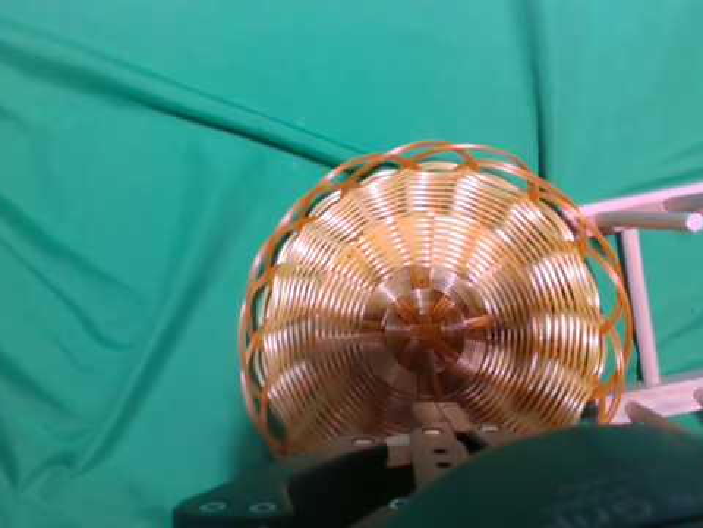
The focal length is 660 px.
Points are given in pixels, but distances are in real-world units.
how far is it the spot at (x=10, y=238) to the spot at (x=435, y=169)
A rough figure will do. 244 mm
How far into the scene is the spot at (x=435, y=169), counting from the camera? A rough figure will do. 375 mm
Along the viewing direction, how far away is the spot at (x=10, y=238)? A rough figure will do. 371 mm
